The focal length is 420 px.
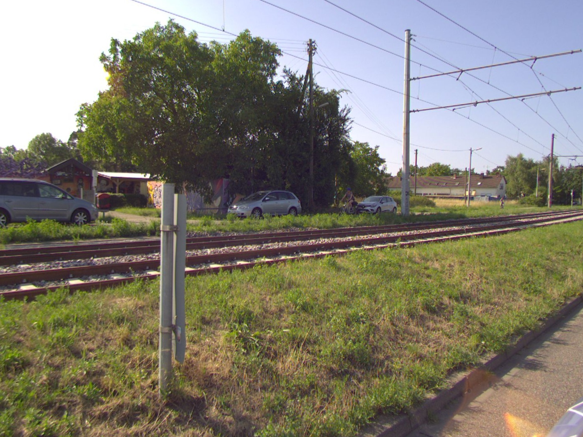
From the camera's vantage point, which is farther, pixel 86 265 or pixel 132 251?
pixel 132 251

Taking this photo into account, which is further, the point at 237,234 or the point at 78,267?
the point at 237,234

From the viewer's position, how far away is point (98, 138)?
86.2 ft

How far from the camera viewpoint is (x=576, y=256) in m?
10.7

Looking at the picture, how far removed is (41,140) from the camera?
184ft

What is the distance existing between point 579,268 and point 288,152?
19.9 m

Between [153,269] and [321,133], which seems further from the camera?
[321,133]

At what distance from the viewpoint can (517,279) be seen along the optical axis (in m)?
7.02

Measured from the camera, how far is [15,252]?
26.6 ft

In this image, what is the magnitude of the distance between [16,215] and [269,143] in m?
16.8

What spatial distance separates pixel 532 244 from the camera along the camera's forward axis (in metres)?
10.8

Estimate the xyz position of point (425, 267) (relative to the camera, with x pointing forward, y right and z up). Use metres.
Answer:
(6.52, 2.00, -0.70)

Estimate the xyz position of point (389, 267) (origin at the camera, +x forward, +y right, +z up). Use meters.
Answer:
(6.00, 1.35, -0.65)

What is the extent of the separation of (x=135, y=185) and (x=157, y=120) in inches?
688

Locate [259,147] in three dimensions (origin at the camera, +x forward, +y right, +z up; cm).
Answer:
(2692, -214, 447)

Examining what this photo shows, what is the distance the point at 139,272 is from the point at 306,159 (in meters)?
22.6

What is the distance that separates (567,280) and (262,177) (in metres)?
23.5

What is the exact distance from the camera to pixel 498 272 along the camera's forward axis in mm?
7300

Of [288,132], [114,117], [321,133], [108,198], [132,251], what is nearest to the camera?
[132,251]

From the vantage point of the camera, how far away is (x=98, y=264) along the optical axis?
22.6 feet

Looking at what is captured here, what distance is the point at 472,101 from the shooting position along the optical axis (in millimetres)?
21457

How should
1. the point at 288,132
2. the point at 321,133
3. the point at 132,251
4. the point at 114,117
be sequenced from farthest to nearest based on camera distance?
the point at 321,133
the point at 288,132
the point at 114,117
the point at 132,251

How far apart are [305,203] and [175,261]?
71.8 ft
